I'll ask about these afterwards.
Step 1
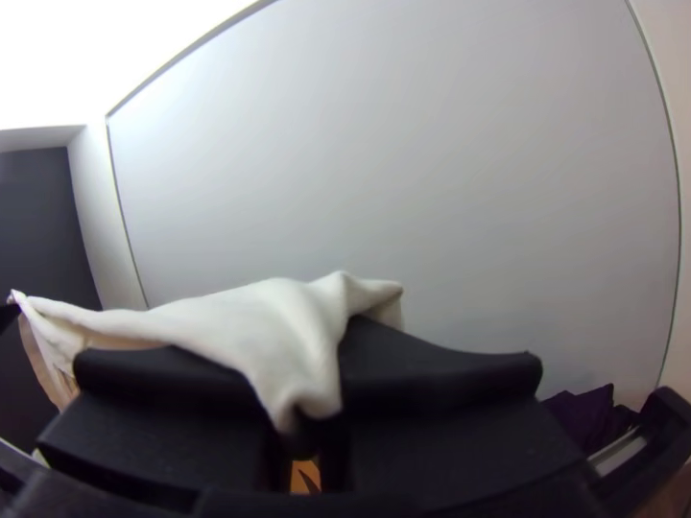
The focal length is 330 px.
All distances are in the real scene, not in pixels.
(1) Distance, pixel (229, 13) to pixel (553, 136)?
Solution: 907 mm
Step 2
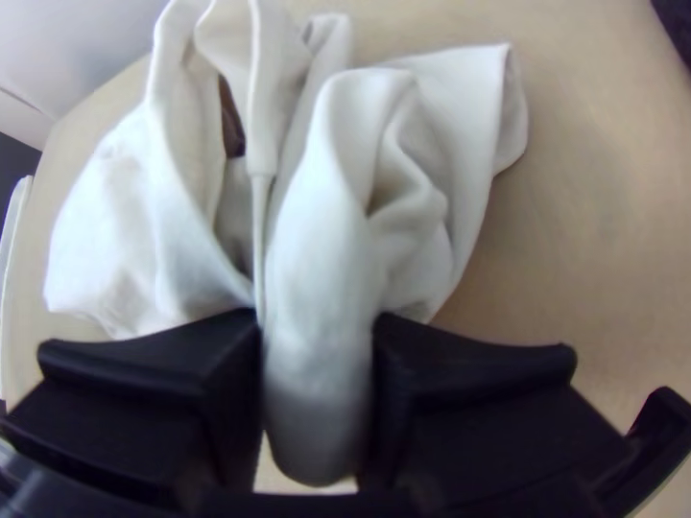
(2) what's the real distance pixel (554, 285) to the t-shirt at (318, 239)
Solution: 93 mm
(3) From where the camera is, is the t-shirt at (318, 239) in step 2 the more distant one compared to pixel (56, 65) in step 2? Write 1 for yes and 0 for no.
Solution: 0
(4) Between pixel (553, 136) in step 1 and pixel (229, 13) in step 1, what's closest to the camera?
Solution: Pixel (553, 136) in step 1
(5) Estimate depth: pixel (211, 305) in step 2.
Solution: 87 mm
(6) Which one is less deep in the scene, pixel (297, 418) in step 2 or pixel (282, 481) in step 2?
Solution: Pixel (297, 418) in step 2
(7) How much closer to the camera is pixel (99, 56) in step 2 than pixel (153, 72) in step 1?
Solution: 432 mm
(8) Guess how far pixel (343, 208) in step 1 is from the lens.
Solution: 792 mm
